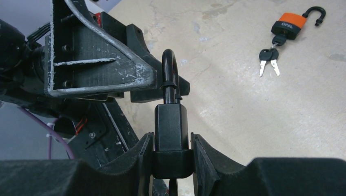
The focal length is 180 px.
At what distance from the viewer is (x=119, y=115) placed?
41.1 centimetres

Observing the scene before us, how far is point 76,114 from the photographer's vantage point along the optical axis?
401 millimetres

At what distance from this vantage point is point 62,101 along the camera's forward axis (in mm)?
350

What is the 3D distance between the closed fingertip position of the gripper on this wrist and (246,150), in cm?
20.0

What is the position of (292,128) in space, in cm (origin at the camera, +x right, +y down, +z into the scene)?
(18.7, 4.6, 28.5)

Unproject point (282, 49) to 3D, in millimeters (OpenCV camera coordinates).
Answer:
(202, -96, 332)

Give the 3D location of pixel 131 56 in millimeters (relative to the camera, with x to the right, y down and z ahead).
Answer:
(-32, -32, 127)

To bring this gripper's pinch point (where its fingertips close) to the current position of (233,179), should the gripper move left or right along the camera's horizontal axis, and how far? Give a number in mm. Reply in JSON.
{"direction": "right", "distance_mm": 16}

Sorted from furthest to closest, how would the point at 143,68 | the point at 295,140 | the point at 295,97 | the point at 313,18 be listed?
the point at 313,18, the point at 295,97, the point at 295,140, the point at 143,68

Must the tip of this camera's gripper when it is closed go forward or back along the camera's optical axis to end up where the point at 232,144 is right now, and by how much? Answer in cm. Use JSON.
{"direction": "forward", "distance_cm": 15.9}

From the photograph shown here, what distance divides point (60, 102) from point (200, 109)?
0.28m

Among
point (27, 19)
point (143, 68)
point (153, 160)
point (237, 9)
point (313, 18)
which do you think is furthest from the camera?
point (27, 19)

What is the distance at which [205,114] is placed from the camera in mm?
341

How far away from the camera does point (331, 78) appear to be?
28.9 cm

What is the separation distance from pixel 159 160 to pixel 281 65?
0.31 metres

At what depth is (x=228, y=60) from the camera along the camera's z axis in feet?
1.19

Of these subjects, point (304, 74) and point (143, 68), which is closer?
point (143, 68)

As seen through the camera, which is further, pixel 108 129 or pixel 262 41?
pixel 108 129

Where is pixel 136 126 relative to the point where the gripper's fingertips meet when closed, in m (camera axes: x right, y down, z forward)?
(-0.084, 0.030, 0.236)

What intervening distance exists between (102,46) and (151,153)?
0.10 meters

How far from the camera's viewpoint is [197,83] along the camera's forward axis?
14.51 inches

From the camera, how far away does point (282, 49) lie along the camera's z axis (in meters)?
0.33

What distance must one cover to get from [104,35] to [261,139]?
0.28 m

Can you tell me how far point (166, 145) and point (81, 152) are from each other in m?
0.37

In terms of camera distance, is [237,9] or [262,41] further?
[237,9]

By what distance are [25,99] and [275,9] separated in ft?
1.61

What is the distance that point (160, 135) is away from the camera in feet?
0.37
